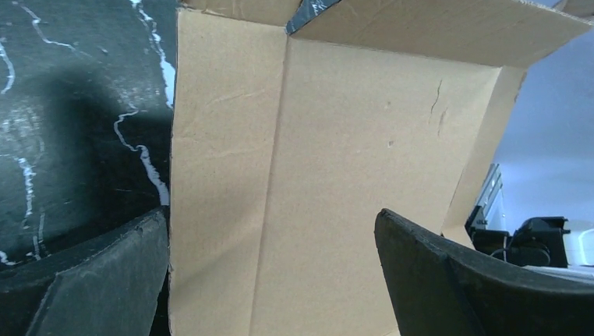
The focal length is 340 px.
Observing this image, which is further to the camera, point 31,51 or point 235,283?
point 235,283

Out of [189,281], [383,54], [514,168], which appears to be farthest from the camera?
[514,168]

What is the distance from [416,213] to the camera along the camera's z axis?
0.34m

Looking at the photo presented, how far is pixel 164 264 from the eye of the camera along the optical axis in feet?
0.44

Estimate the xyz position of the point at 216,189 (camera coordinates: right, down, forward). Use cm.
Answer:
(-4.0, 1.1, 16.6)

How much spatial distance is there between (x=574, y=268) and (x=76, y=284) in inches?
26.27

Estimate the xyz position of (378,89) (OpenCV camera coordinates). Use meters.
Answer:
(0.054, -0.052, 0.229)

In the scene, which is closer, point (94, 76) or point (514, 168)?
point (94, 76)

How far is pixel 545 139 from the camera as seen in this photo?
0.77 m

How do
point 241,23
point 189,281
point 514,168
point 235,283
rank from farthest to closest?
point 514,168 > point 235,283 > point 189,281 > point 241,23

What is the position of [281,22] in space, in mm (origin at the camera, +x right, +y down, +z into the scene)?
(-8, -68, 158)

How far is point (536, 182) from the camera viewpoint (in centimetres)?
81.3

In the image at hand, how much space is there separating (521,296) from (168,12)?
230mm

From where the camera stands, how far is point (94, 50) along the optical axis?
0.18 metres

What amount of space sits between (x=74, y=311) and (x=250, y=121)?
0.376 feet

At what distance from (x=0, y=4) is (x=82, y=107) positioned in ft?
0.18

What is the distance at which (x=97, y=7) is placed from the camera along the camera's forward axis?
0.589 ft

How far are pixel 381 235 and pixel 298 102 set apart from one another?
8.7cm

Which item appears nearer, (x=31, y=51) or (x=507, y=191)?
(x=31, y=51)

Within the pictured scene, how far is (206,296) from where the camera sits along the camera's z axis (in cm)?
18.3

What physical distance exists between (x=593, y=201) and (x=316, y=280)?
2.668 feet

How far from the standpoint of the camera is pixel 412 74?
24.6 cm

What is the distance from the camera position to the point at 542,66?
711 mm
